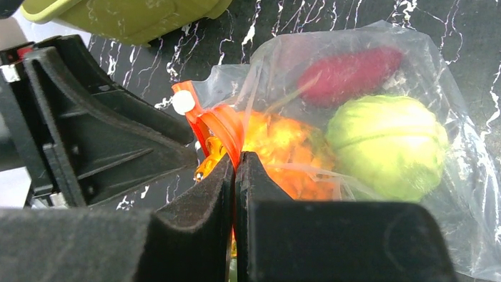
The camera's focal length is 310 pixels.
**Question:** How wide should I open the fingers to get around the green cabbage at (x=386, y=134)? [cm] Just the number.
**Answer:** 9.1

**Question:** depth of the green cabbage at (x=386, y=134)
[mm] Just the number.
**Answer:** 238

